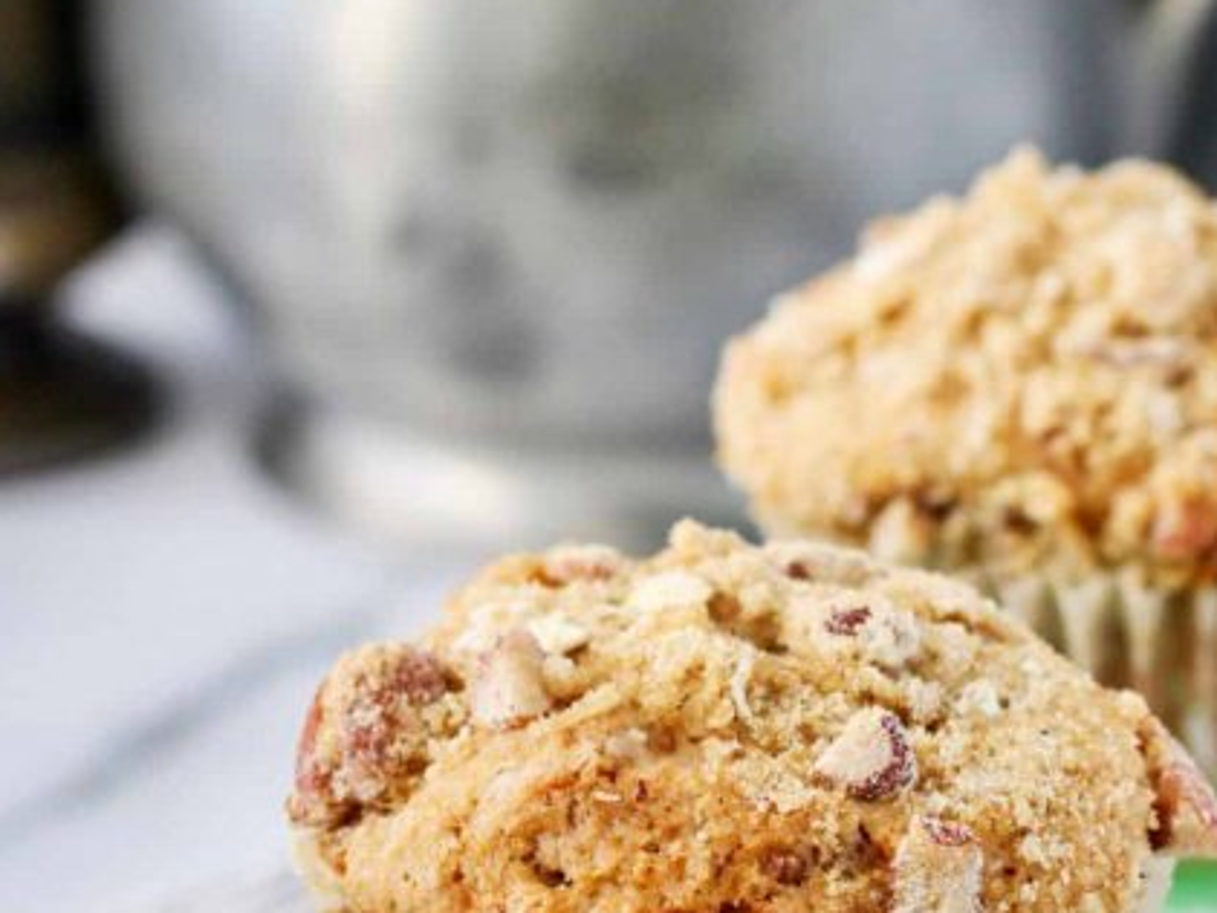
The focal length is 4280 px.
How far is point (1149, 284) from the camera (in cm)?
44.5
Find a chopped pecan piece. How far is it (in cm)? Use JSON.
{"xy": [943, 899], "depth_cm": 33.7}
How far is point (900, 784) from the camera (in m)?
0.344
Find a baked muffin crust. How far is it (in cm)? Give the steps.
Location: (732, 775)
Edge pixels: (299, 767), (1209, 793)
Apparent span = √((1209 - 299)² + (793 - 767)²) = 910 px
Physical span ≈ 7.4 cm
Distance = focal length · physical span / apparent span = 4280 · 7.4 / 910 = 34.8 cm
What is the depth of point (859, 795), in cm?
34.3
